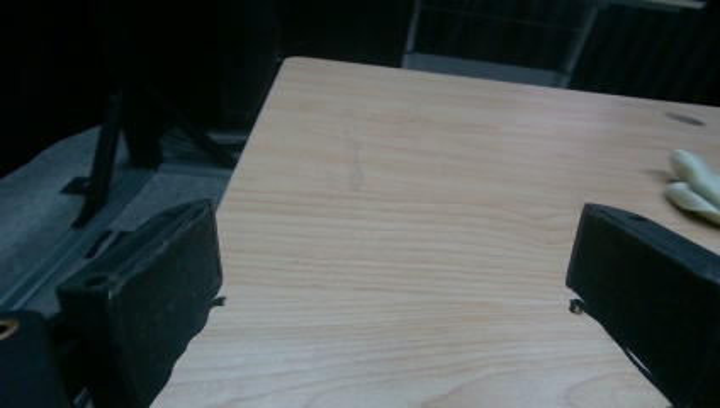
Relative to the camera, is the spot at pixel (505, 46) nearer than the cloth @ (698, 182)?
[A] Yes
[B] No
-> [B] No
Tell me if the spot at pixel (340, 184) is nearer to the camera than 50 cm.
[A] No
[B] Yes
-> [B] Yes
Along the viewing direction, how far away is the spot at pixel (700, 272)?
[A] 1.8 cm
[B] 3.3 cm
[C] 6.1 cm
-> [C] 6.1 cm
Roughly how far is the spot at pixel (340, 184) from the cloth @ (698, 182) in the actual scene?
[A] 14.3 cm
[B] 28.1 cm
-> [B] 28.1 cm
